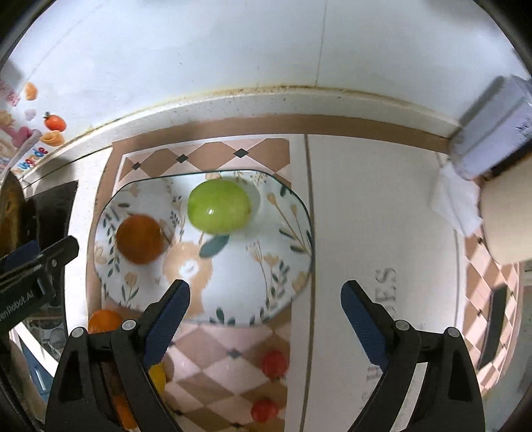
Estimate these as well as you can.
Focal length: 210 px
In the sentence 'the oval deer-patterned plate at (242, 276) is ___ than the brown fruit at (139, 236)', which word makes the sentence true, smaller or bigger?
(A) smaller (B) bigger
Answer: (B) bigger
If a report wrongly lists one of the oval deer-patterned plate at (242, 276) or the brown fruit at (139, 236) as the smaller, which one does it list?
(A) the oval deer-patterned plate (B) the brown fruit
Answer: (A) the oval deer-patterned plate
